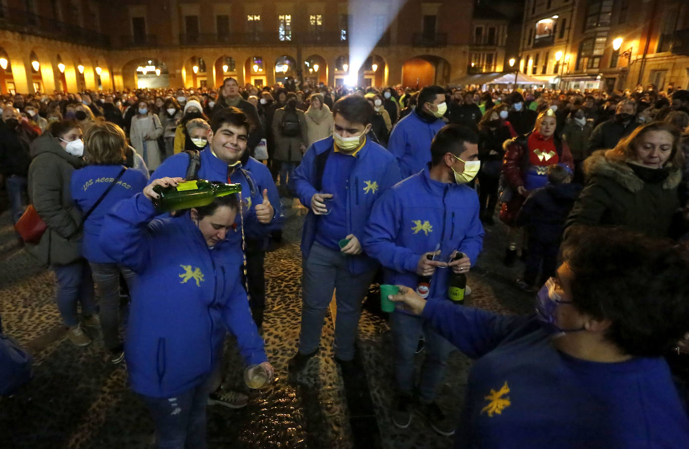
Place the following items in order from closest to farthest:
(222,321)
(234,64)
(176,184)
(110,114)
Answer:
(176,184)
(222,321)
(110,114)
(234,64)

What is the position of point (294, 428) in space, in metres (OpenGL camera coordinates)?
(-0.32, -1.33, -2.66)

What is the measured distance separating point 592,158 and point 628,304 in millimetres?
2280

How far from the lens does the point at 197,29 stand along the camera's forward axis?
3844 centimetres

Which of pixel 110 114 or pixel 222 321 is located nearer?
pixel 222 321

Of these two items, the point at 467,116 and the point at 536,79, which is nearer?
the point at 467,116

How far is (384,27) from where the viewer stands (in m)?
38.2

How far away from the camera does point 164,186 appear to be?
1672mm

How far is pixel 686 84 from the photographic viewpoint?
22578 millimetres

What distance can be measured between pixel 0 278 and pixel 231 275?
4.20m

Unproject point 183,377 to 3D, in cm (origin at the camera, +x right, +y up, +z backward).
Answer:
(-72, -68, -183)

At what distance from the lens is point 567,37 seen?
34031mm

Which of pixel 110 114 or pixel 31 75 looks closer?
pixel 110 114

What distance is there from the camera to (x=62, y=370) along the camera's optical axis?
10.4 feet

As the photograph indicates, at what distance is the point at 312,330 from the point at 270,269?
195 centimetres

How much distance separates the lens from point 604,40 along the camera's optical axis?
2992cm

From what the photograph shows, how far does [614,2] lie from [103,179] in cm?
3643

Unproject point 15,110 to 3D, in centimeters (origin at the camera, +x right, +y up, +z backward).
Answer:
(-588, 203, -732)

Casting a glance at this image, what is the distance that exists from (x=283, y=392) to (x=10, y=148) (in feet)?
18.1

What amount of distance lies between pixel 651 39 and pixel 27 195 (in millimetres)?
32576

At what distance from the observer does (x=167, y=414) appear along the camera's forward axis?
1.87 meters

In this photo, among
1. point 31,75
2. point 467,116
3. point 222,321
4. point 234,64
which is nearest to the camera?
point 222,321

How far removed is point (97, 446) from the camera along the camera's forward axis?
2498 millimetres
